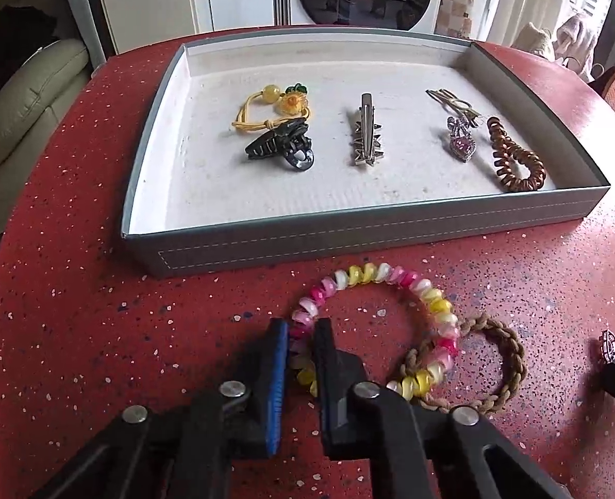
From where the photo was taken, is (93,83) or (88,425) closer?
(88,425)

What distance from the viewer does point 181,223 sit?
157mm

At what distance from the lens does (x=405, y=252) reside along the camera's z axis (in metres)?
0.152

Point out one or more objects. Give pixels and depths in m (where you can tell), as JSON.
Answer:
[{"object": "tray", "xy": [350, 231], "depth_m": 0.132}, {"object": "coil bracelet", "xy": [381, 278]}]

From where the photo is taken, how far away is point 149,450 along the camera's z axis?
0.191 ft

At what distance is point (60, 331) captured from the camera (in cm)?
12.5

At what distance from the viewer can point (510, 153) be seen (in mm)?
188

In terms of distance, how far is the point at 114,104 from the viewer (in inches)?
9.32

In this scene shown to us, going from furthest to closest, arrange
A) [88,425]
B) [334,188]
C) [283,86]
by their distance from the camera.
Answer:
[283,86]
[334,188]
[88,425]

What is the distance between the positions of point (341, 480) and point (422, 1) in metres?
1.341

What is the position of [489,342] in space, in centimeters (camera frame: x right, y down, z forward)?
(8.5, 4.3, 12.6)

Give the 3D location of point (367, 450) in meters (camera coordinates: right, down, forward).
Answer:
(0.015, 0.050, 0.067)

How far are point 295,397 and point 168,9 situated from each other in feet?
3.056

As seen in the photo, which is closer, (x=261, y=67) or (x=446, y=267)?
(x=446, y=267)

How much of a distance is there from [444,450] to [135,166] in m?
0.163

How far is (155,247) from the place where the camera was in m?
0.119

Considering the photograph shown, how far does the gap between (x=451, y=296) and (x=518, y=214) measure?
6.2 cm

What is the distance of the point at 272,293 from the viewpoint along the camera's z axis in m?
0.140
